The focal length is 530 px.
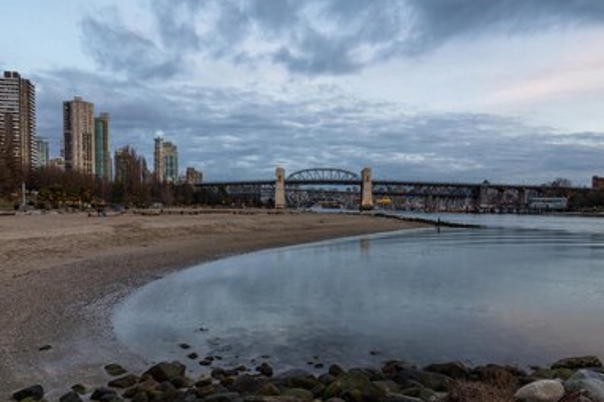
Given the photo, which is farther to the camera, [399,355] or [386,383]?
[399,355]

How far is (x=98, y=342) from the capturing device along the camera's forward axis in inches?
466

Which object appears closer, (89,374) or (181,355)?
(89,374)

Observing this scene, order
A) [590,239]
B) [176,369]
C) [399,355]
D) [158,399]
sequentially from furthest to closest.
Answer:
[590,239], [399,355], [176,369], [158,399]

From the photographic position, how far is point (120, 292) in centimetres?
1850

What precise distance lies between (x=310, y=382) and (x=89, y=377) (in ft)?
13.2

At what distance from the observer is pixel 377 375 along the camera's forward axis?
394 inches

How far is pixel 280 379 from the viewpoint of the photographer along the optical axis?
9460mm

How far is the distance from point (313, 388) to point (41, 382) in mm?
4637

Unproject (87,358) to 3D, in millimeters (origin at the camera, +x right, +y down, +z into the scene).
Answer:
(-4317, 3187, 10601)

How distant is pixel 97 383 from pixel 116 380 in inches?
12.4

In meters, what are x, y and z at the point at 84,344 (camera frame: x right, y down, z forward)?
(-4.77, 3.16, 11.57)

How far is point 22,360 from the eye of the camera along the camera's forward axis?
10.0 meters

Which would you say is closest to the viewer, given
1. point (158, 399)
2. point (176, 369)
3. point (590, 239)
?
point (158, 399)

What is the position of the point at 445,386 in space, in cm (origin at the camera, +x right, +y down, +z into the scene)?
(255, 333, 931)

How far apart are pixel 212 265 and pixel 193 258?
8.66 ft

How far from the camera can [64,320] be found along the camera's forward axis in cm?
1342

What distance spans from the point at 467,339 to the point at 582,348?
270 centimetres

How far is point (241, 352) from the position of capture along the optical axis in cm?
1205

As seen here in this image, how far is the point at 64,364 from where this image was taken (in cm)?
1003

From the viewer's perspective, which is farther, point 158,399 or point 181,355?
point 181,355

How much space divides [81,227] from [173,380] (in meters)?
33.4

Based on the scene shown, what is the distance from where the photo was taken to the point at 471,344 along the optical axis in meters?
13.1
